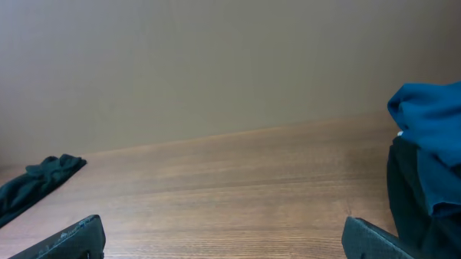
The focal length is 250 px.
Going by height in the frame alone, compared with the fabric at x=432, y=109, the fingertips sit lower.
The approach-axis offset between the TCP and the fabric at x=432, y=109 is 20.3 cm.
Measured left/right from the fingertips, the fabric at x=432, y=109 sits 23.4 cm right.
